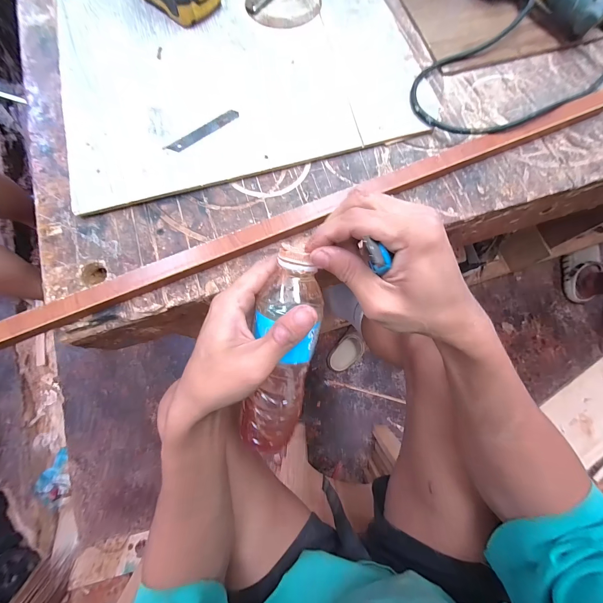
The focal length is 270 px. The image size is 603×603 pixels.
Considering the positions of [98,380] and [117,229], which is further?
[98,380]

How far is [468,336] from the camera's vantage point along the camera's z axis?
18.4 cm

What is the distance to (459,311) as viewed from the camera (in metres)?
0.18

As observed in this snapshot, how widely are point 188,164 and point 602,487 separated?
5.240 feet

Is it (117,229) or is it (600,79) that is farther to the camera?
(600,79)

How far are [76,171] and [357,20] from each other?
0.45 m

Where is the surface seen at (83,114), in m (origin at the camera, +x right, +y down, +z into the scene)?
(-0.280, -0.241, 0.346)

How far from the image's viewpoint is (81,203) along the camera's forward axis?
12.36 inches

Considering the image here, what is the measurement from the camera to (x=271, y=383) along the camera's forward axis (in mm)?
224

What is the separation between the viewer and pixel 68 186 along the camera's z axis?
0.33 metres

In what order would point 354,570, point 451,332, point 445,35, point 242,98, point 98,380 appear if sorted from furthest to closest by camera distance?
point 98,380
point 445,35
point 242,98
point 354,570
point 451,332

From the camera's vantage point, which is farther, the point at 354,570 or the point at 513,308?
the point at 513,308

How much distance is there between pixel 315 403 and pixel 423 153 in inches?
36.45

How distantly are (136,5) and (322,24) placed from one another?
0.28 meters

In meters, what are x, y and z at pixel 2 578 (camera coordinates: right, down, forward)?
(-0.959, 0.889, 0.863)

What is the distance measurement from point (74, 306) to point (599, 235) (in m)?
1.51

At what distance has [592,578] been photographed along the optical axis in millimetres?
194

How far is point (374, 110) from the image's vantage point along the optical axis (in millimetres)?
358

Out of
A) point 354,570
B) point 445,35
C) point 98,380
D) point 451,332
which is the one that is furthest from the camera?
point 98,380

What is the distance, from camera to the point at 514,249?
891 millimetres

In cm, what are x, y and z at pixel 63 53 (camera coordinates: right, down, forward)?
(-33.1, -34.5, 37.5)

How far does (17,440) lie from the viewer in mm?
1049

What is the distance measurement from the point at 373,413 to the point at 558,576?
0.87 m
